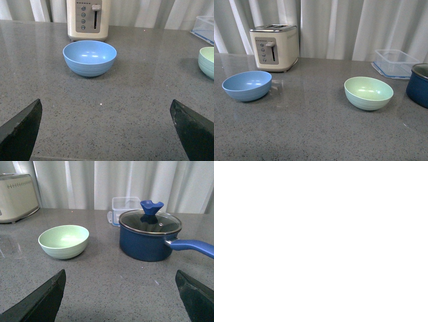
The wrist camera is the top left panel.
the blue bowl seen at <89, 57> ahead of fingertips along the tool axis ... 332 millimeters
